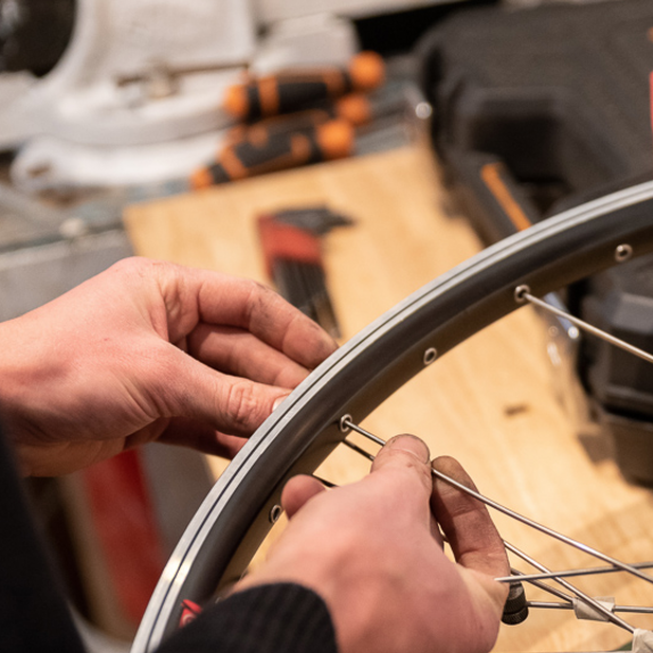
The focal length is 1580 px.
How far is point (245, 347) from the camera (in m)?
0.670
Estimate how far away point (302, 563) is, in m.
0.500
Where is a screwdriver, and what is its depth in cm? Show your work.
Location: (303, 88)
Edge pixels: (225, 107), (386, 67)
Span in pixels = sqrt((386 - 225)^2 + (107 - 67)^2) = 166 px
True span ≈ 12.2 cm
Distance = focal length * true span / span in pixels = 1580 * 12.2 / 166 = 116.1 cm
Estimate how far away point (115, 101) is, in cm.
112.2
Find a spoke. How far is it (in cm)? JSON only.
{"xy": [617, 565], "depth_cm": 60.9}
